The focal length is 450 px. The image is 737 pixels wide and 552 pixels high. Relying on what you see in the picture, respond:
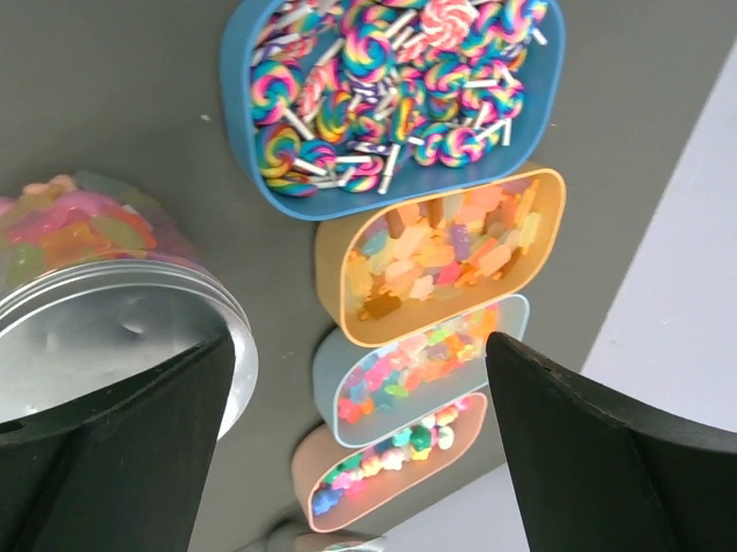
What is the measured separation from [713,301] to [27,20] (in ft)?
2.032

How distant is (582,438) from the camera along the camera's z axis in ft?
0.272

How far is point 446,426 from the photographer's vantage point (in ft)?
1.507

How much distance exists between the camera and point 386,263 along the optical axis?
0.303 m

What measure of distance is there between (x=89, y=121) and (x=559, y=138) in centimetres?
32.4

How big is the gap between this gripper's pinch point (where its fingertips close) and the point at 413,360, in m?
0.243

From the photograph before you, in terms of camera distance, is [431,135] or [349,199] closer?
[349,199]

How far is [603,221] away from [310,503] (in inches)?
15.42

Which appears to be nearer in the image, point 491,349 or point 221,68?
point 491,349

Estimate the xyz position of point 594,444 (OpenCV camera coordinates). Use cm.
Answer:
(4.0, 2.9, 7.8)

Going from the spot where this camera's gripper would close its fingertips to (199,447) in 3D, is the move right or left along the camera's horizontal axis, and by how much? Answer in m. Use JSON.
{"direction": "left", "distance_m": 0.040}

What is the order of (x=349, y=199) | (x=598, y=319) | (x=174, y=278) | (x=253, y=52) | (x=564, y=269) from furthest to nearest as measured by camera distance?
(x=598, y=319), (x=564, y=269), (x=349, y=199), (x=253, y=52), (x=174, y=278)

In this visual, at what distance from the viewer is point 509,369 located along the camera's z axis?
12.4 centimetres

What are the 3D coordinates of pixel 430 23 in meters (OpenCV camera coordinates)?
(0.029, -0.122, 0.213)

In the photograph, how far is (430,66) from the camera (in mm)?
243

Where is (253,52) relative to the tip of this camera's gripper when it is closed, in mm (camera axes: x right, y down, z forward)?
(-44, -114, 36)

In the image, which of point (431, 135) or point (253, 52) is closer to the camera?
point (253, 52)

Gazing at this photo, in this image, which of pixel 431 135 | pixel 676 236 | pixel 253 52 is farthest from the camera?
pixel 676 236

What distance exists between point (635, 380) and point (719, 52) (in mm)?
387

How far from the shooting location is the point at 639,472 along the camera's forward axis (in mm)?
65

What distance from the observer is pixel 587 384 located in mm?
98

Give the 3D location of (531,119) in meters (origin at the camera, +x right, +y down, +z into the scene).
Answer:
(0.102, -0.100, 0.280)

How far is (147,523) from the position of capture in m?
0.090

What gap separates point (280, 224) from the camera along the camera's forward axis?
0.860 ft

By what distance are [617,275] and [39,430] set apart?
60.3 centimetres

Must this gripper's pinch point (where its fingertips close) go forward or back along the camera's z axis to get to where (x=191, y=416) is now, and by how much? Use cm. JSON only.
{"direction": "back", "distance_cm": 3.8}
